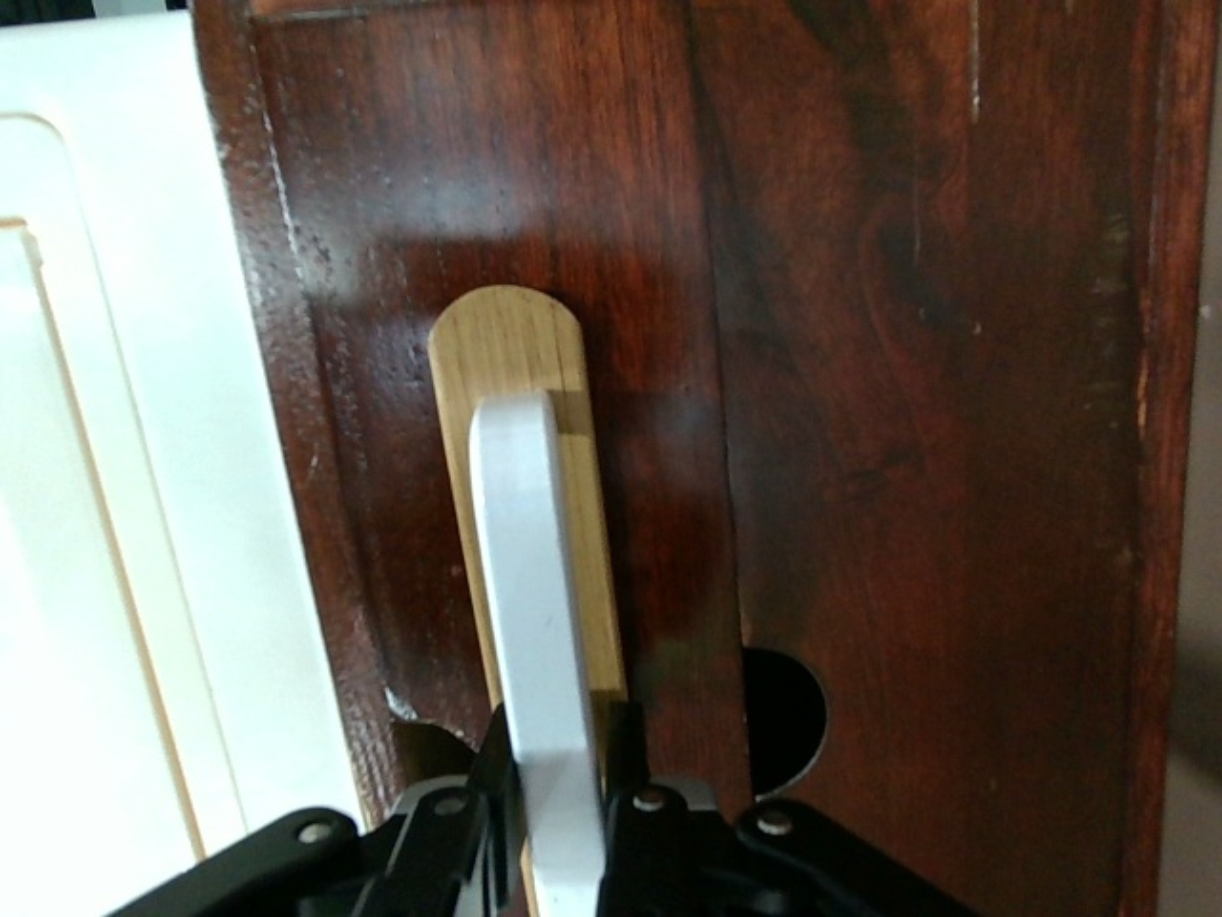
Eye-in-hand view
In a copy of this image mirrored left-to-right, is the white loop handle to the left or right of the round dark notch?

right

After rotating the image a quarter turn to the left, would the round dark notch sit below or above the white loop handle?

above

